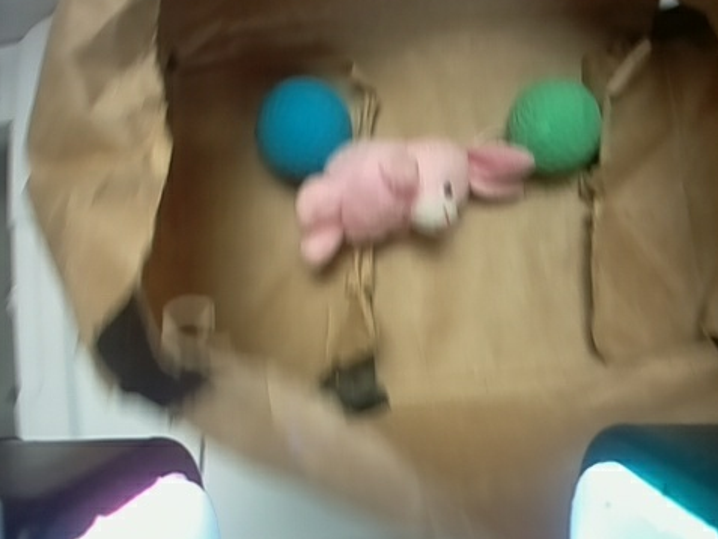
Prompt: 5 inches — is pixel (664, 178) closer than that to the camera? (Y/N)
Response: N

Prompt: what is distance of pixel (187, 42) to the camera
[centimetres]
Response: 22.4 centimetres

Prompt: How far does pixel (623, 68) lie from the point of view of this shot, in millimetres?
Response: 204 millimetres

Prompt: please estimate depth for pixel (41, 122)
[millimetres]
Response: 136 millimetres

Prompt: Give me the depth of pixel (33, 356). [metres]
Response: 0.228 metres

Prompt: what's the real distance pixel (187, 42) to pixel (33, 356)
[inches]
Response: 6.3 inches

